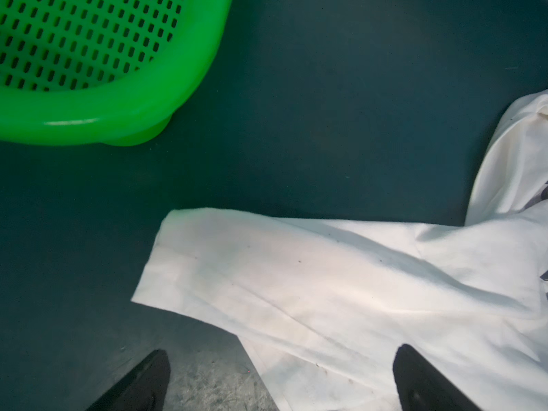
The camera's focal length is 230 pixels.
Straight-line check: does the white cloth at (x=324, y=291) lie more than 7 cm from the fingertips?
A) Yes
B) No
A
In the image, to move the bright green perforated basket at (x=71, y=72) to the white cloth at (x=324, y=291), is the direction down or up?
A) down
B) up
A
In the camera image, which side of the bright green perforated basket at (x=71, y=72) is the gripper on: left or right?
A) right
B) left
A
